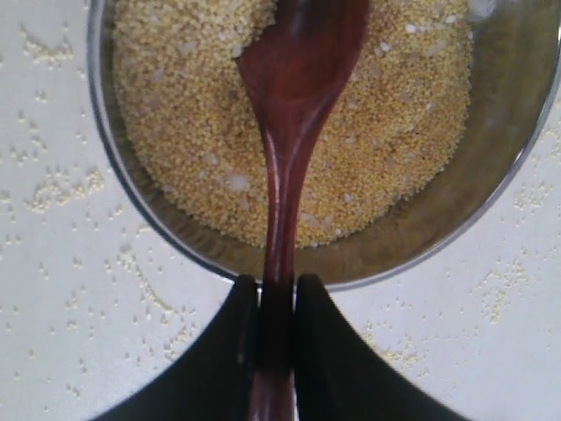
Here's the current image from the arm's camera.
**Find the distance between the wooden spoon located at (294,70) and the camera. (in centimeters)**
Approx. 10.8 cm

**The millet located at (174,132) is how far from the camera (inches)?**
Approx. 4.9 in

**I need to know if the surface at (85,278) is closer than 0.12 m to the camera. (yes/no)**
No

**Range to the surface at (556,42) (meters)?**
Approx. 0.134 m

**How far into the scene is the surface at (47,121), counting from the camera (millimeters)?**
Approx. 158 mm

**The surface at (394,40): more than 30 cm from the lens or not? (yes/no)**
No

